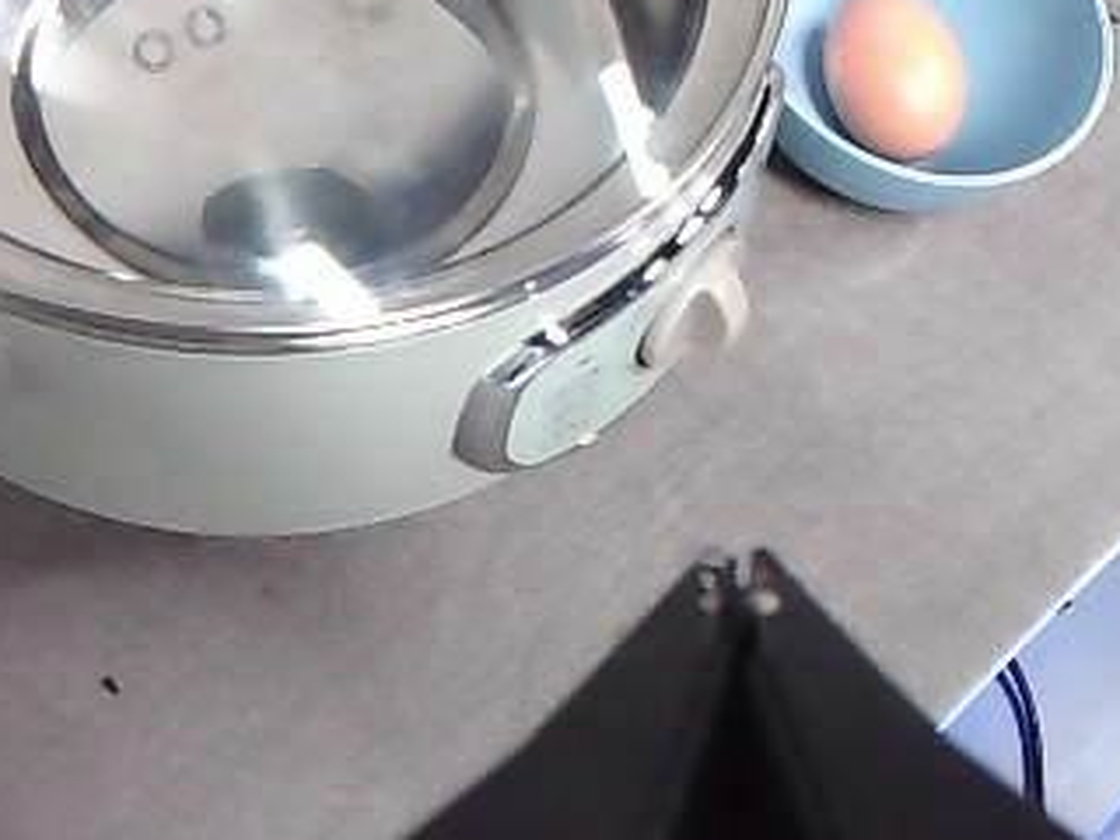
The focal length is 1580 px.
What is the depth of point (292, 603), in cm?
41.8
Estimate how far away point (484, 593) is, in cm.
43.1
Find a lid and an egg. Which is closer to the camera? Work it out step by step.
Lid: at (187, 71), depth ≈ 43.4 cm
Egg: at (894, 61), depth ≈ 49.1 cm
Depths: 43.4 < 49.1
Closer: lid
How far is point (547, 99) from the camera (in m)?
0.452
